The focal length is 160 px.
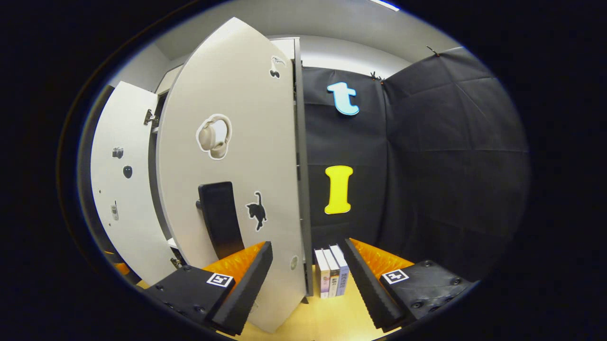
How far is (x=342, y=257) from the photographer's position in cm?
46.4

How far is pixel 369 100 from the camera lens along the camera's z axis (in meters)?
0.850

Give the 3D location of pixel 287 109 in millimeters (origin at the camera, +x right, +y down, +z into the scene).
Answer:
(-34, -148, 279)

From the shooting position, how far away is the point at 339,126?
829 millimetres

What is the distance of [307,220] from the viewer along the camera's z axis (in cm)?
32.7

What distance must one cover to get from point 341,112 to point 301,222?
0.764 m

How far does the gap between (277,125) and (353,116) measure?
0.754 m

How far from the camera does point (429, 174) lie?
0.553m

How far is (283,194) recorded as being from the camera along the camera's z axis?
26.7cm

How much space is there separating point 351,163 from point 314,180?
253 millimetres

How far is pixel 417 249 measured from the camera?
561 millimetres

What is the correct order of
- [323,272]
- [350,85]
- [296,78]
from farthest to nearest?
[350,85], [323,272], [296,78]

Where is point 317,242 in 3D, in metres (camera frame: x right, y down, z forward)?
(0.085, 0.477, 0.848)

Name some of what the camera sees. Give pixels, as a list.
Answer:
- black handle (220,218)

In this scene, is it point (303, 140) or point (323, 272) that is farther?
point (323, 272)

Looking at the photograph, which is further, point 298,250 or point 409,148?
point 409,148

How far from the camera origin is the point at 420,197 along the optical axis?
612 mm

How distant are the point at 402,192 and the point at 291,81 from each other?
853 millimetres
